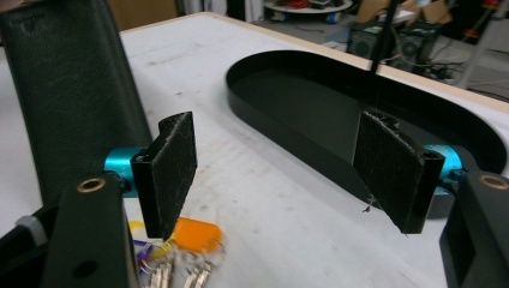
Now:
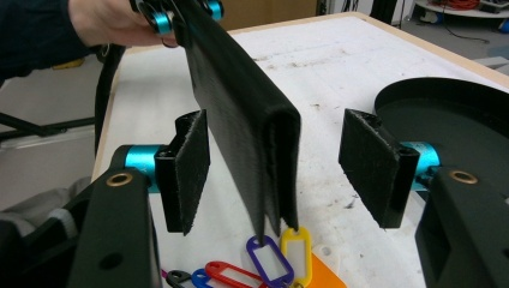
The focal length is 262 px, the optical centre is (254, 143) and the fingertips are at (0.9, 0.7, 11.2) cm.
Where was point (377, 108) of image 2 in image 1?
[231, 85]
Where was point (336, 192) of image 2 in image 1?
[206, 159]
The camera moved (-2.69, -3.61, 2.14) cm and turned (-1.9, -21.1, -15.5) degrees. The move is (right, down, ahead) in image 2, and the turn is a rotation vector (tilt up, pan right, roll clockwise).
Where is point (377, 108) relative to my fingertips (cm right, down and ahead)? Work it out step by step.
Match in image 1: (231, 85)
Lens distortion: small
Without the rotation = (231, 85) rotated by (1.9, 21.1, 15.5) degrees = (348, 82)
Disparity in x = 348 − 377 = -29 px
Pixels from centre = 348 − 254 = 94 px
Depth = (focal length × move right − pixels from centre × move ahead) ÷ disparity = (262 × (-2.69) − 94 × 2.14) ÷ (-29) = (-704.78 − 201.16) ÷ (-29) = -905.94 ÷ (-29) = 31.2 cm
Right of the camera ≈ 14.8 cm
Down from the camera ≈ -4.2 cm
From the fingertips = (right, down, depth) − fingertips = (14.8, -4.2, 31.2) − (0.9, 0.7, 11.2) = (13.9, -4.9, 20.0) cm
Would the fingertips close on that exact spot? no
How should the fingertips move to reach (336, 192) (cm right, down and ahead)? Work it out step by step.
Match in image 1: (206, 159)
Lens distortion: small
Without the rotation = (206, 159) rotated by (1.9, 21.1, 15.5) degrees = (301, 150)
Disparity in y = 150 − 192 = -42 px
Pixels from centre = 150 − 143 = 7 px
Depth = (focal length × move down − pixels from centre × move ahead) ÷ disparity = (262 × (-3.61) − 7 × 2.14) ÷ (-42) = (-945.82 − 14.98) ÷ (-42) = -960.8 ÷ (-42) = 22.9 cm
Right of the camera = (x − centre x) × depth ÷ focal length = (336 − 254) × 22.9 ÷ 262 = 7.2 cm
Down from the camera = (y − centre y) × depth ÷ focal length = (192 − 143) × 22.9 ÷ 262 = 4.3 cm
From the fingertips = (right, down, depth) − fingertips = (7.2, 4.3, 22.9) − (0.9, 0.7, 11.2) = (6.3, 3.6, 11.7) cm
Would the fingertips close on that exact spot? no
